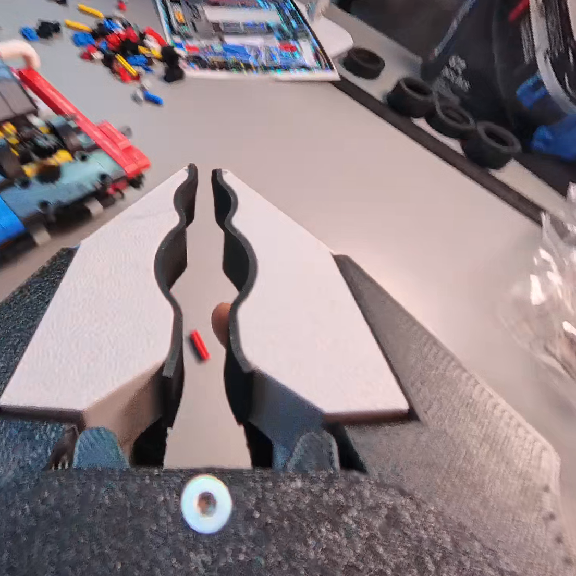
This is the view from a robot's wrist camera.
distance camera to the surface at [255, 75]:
0.36 m
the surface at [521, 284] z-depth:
0.26 m
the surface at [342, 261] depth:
0.10 m
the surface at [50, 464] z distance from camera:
0.06 m
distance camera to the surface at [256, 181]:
0.29 m
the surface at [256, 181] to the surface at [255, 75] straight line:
0.14 m
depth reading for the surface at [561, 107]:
0.39 m
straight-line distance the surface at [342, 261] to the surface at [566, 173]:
0.41 m
